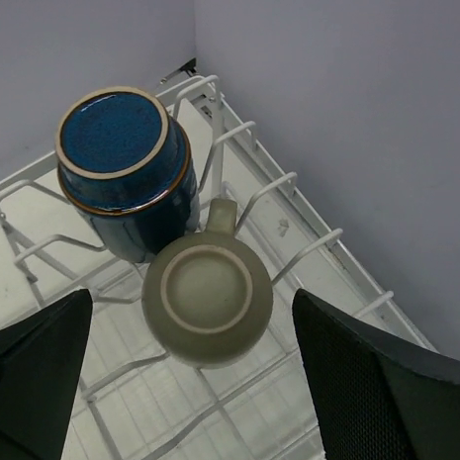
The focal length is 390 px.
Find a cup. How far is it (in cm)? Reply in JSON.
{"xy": [208, 287], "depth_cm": 17.0}
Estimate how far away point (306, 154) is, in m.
0.462
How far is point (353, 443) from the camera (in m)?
0.092
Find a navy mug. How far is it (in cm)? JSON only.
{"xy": [127, 175], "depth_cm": 15.8}
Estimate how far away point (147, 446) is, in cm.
40.0
